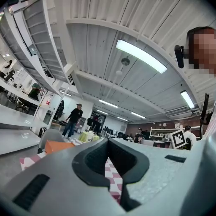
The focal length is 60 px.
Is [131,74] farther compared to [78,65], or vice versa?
[78,65]

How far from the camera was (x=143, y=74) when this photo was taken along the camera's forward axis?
5.731 ft

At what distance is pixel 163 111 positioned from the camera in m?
3.06

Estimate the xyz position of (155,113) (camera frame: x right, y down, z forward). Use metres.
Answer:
(3.239, 0.397, 3.777)

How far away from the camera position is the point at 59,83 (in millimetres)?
1672

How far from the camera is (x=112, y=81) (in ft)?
8.55

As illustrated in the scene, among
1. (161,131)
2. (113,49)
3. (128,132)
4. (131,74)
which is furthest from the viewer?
(128,132)

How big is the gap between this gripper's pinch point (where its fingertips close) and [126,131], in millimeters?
5360

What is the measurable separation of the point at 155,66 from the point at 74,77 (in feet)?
10.26

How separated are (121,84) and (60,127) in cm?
277.2

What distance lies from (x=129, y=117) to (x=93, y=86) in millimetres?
3498

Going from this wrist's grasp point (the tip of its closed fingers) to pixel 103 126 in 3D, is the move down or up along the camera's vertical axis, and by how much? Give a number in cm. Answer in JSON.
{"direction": "down", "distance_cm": 133.5}

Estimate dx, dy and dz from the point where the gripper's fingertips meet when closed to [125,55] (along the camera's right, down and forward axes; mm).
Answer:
(477, -1473, 1305)

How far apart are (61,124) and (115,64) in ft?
13.50

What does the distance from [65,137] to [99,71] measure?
3392 mm

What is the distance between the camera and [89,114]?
4830mm

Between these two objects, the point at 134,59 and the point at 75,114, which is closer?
the point at 134,59

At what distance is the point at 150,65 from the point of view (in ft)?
3.58

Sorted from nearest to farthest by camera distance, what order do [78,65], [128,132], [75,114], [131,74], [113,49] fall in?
[113,49], [131,74], [78,65], [75,114], [128,132]

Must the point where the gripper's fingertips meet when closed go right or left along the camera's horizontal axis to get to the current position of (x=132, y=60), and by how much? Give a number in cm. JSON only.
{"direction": "right", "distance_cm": 67.7}

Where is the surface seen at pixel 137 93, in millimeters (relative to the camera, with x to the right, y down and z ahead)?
(1344, -665, 2734)

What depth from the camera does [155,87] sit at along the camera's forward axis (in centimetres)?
204.1

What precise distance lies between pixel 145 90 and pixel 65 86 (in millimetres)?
5132

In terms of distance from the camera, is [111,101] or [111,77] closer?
[111,77]

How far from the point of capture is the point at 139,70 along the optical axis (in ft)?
5.52

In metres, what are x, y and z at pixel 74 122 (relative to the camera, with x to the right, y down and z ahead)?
(-1.540, 0.684, 2.731)

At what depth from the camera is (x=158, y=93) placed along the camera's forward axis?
2.22 meters
